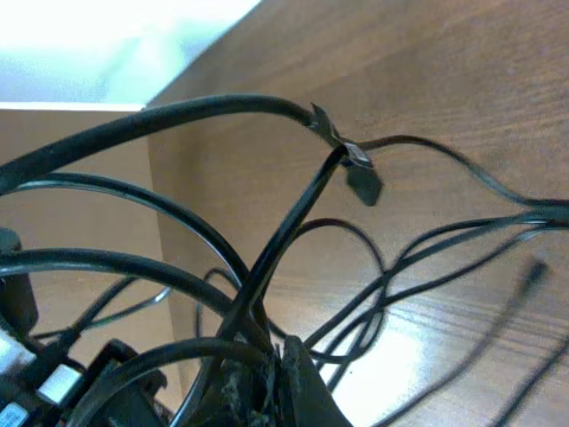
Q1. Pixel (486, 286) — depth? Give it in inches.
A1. 12.8in

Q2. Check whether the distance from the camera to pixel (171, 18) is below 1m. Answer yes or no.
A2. Yes

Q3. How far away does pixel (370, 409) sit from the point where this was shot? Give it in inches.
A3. 18.1in

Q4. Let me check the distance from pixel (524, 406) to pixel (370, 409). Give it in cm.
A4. 19.0cm

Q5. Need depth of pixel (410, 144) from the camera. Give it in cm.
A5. 36.8cm

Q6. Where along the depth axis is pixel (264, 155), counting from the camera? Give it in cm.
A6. 57.2cm

